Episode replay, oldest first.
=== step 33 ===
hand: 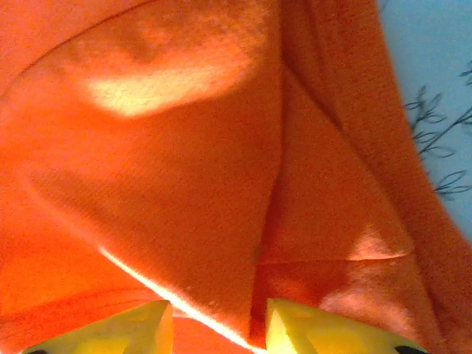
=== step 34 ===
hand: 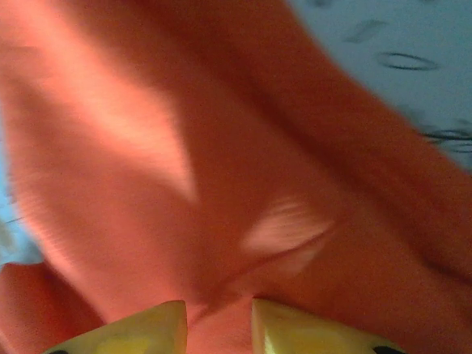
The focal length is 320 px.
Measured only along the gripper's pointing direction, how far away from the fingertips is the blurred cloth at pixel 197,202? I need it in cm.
approx. 1.4 cm

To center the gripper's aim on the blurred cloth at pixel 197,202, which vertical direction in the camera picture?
up

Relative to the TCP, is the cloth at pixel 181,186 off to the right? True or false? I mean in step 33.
false

